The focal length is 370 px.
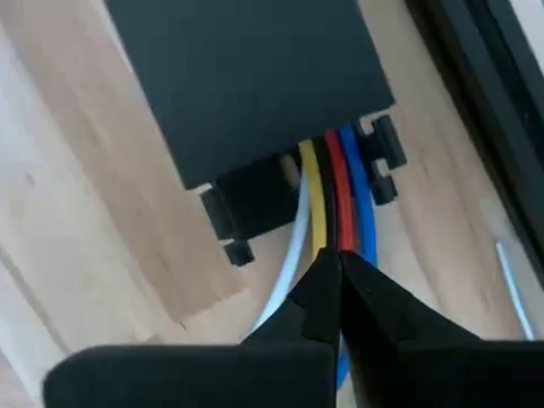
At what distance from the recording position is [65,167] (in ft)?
0.44

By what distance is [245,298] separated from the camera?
0.437 ft

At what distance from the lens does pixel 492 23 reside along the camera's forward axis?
4.74 inches

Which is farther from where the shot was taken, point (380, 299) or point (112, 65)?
point (112, 65)

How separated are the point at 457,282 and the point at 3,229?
16.3 cm

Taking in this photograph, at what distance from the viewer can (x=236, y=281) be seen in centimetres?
13.3

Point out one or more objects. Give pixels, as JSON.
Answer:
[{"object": "black channel", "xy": [249, 78]}, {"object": "cables", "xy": [332, 194]}]

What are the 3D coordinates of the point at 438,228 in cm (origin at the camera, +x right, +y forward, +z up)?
(6.0, 12.8, -0.9)

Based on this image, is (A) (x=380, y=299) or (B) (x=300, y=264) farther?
(B) (x=300, y=264)

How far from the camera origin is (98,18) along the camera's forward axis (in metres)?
0.13

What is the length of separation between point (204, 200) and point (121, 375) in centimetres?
9.2

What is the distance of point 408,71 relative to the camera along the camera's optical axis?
0.13 meters

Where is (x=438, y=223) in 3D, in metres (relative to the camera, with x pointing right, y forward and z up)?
(0.060, 0.127, -0.007)

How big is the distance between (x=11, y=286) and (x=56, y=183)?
4.0cm

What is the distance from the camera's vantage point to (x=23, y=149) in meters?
0.14

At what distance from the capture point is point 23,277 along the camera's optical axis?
0.14 metres

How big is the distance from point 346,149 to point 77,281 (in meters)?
0.10

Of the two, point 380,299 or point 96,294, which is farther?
point 96,294
